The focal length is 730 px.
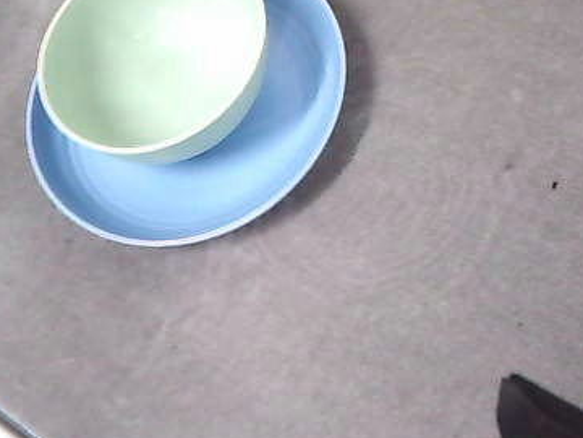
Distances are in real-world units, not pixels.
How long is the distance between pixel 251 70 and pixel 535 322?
0.188 meters

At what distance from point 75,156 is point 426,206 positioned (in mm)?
213

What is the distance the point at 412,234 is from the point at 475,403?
3.55 inches

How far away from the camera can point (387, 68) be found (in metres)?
0.431

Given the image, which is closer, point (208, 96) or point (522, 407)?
point (522, 407)

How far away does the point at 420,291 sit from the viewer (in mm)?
380

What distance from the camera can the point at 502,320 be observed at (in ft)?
1.206

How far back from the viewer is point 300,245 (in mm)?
402

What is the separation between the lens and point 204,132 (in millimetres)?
377

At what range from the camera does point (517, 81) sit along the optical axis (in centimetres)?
41.2

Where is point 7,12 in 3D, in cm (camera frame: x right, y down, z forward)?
(-20.4, -14.9, 51.3)

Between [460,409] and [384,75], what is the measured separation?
19.1 centimetres

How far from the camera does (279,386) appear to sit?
377 mm

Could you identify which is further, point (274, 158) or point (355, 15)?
point (355, 15)

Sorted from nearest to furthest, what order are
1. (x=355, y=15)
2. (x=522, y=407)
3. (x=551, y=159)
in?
(x=522, y=407)
(x=551, y=159)
(x=355, y=15)

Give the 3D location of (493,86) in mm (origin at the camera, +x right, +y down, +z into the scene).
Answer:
(110, -72, 413)

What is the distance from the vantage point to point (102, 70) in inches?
17.41

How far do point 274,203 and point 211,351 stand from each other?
0.285 ft

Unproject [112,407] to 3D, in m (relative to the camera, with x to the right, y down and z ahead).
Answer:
(-0.097, 0.103, 0.391)

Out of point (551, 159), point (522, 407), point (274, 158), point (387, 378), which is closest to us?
point (522, 407)

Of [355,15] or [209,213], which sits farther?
[355,15]

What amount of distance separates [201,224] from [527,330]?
0.581ft

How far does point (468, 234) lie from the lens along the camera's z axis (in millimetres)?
386
